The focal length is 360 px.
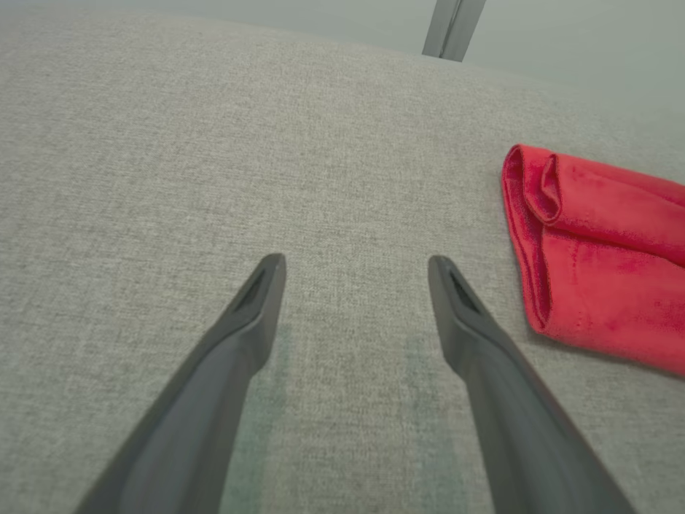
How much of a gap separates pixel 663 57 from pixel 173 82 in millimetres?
797

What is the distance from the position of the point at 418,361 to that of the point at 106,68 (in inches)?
9.81

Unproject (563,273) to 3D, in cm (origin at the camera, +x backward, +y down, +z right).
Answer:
(-14.5, 0.7, 9.2)

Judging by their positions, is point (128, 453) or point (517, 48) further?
point (517, 48)

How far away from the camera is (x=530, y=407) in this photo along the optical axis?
6.4cm

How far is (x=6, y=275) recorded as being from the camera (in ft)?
0.402

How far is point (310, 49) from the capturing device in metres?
0.279

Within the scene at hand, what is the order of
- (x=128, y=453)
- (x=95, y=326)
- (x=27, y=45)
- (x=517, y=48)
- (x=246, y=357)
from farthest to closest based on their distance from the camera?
(x=517, y=48) → (x=27, y=45) → (x=95, y=326) → (x=246, y=357) → (x=128, y=453)

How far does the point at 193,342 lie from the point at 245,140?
0.365 ft

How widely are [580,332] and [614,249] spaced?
0.173 ft

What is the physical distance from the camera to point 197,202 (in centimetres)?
15.4

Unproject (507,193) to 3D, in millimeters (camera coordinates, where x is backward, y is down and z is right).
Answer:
(-182, -33, 86)

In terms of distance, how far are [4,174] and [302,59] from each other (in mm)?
198

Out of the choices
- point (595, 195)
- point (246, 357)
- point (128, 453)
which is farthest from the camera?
point (595, 195)

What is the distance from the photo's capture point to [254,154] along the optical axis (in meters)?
0.179

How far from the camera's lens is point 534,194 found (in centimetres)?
16.8

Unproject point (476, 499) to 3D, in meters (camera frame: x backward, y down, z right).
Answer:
(-0.106, 0.073, 0.040)

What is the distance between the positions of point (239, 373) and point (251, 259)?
7.2 cm

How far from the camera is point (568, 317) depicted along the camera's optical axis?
0.433 feet

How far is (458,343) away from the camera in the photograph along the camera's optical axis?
8.2 centimetres

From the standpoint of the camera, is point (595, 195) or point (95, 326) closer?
point (95, 326)

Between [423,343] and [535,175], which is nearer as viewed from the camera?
[423,343]

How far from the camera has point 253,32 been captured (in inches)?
11.33
